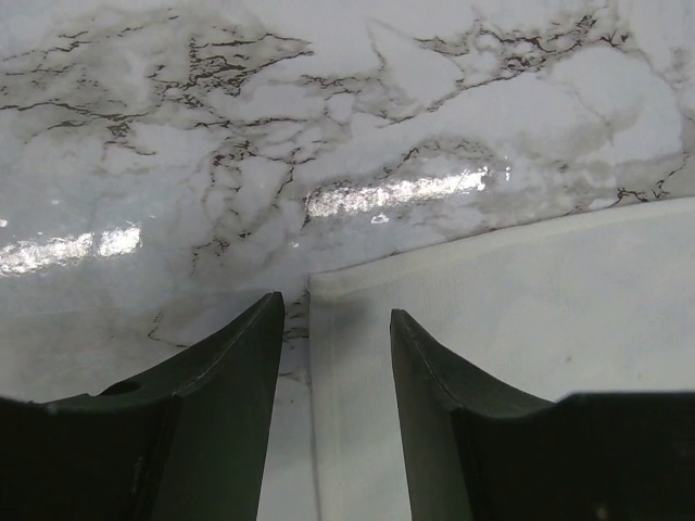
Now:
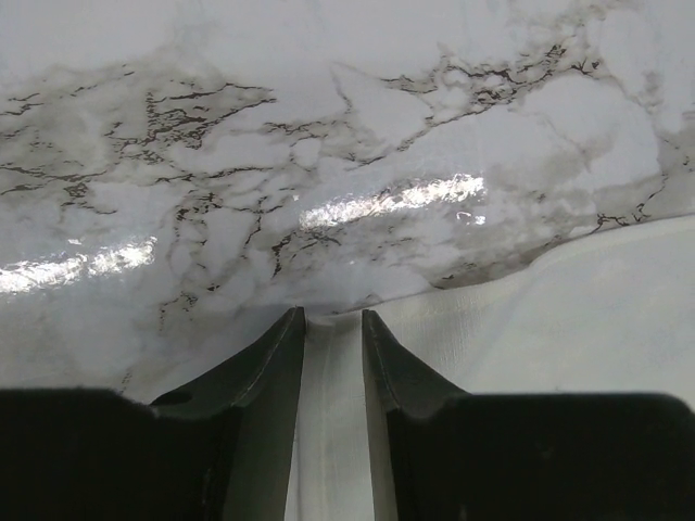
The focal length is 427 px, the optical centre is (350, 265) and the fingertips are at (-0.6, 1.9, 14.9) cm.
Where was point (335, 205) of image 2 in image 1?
[364, 161]
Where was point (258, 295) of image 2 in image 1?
[288, 245]
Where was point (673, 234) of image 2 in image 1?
[690, 213]
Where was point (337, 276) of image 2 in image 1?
[363, 231]
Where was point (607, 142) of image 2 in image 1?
[631, 116]
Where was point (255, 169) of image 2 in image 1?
[290, 120]
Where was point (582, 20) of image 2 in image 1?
out of view
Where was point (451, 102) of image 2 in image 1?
[481, 66]
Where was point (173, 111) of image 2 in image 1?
[214, 57]
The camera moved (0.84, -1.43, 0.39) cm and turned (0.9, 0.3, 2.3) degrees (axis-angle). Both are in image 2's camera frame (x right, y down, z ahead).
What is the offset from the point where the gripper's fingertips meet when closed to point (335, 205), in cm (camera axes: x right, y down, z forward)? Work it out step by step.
Match in image 1: (364, 161)
Lens distortion: small
Without the rotation = (364, 161) rotated by (-0.9, -0.3, -2.3) degrees = (358, 168)
Disparity in y = 168 − 205 = -37 px
Pixels from centre = 168 − 265 = -97 px
Depth = (focal length × move down − pixels from centre × move ahead) ÷ disparity = (427 × (-1.43) − (-97) × 0.39) ÷ (-37) = (-610.61 − (-37.83)) ÷ (-37) = -572.78 ÷ (-37) = 15.5 cm
Right of the camera = (x − centre x) × depth ÷ focal length = (335 − 350) × 15.5 ÷ 427 = -0.5 cm
Down from the camera = (y − centre y) × depth ÷ focal length = (205 − 265) × 15.5 ÷ 427 = -2.2 cm
Offset = (right, down, depth) − fingertips = (-0.5, -2.2, 15.5) − (-0.6, 1.9, 14.9) = (0.1, -4.1, 0.6) cm
Is that point where the fingertips would close? no
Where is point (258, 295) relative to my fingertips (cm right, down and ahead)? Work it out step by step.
Match in image 1: (288, 245)
Lens distortion: small
Without the rotation = (288, 245) rotated by (-0.9, -0.3, -2.3) degrees = (285, 254)
Disparity in y = 254 − 295 = -41 px
Pixels from centre = 254 − 265 = -11 px
Depth = (focal length × move down − pixels from centre × move ahead) ÷ disparity = (427 × (-1.43) − (-11) × 0.39) ÷ (-41) = (-610.61 − (-4.29)) ÷ (-41) = -606.32 ÷ (-41) = 14.8 cm
Right of the camera = (x − centre x) × depth ÷ focal length = (258 − 350) × 14.8 ÷ 427 = -3.2 cm
Down from the camera = (y − centre y) × depth ÷ focal length = (295 − 265) × 14.8 ÷ 427 = 1.0 cm
Offset = (right, down, depth) − fingertips = (-3.2, 1.0, 14.8) − (-0.6, 1.9, 14.9) = (-2.6, -0.9, -0.1) cm
Is that point where the fingertips would close? maybe
